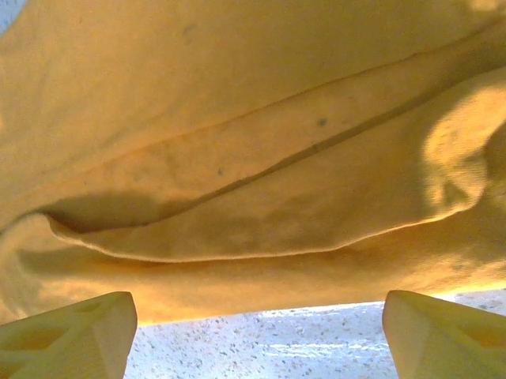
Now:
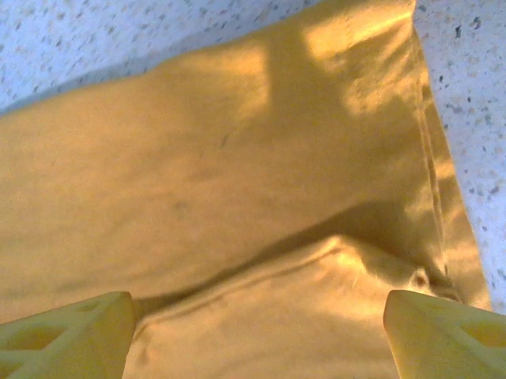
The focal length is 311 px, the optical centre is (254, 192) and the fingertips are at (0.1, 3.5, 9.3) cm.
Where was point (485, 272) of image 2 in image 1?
out of view
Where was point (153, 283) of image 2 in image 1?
[171, 120]
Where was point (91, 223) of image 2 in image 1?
[118, 72]
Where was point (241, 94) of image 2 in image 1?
out of view
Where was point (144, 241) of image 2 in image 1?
[160, 78]
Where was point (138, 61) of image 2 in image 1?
out of view
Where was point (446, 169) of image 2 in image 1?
out of view
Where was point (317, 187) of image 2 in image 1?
out of view
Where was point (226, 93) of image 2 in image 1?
out of view
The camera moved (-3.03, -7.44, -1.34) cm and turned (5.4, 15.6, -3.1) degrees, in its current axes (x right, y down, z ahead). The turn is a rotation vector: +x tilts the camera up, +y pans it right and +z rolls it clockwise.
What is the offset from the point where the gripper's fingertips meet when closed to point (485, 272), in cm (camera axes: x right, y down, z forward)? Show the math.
Same point in image 1: out of view, so can't triangulate
Depth by eye: about 12.8 cm
Right of the camera: about 9.7 cm
Down from the camera: about 3.4 cm
From the fingertips = (right, down, depth) - fingertips = (9.7, 3.4, 12.8) - (0.1, 3.5, 9.3) = (9.6, -0.1, 3.5) cm
Would closing now pinch that exact spot? no
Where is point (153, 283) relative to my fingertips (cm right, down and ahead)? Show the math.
Same point in image 1: (171, 120)
Lens distortion: small
Corrected for the turn = (171, 120) rotated by (-5.4, -15.6, 3.1) degrees = (77, 137)
Parallax in y = 137 - 283 = -146 px
Pixels from centre = 137 - 192 = -55 px
Depth = (focal length * move down - pixels from centre * move ahead) / parallax = (311 * (-7.44) - (-55) * (-1.34)) / (-146) = (-2313.84 - 73.7) / (-146) = -2387.54 / (-146) = 16.4 cm
Right of the camera = (x - centre x) * depth / focal length = (153 - 254) * 16.4 / 311 = -5.3 cm
Down from the camera = (y - centre y) * depth / focal length = (283 - 192) * 16.4 / 311 = 4.8 cm
From the fingertips = (right, down, depth) - fingertips = (-5.3, 4.8, 16.4) - (0.1, 3.5, 9.3) = (-5.4, 1.3, 7.1) cm
Would closing now pinch that exact spot? no
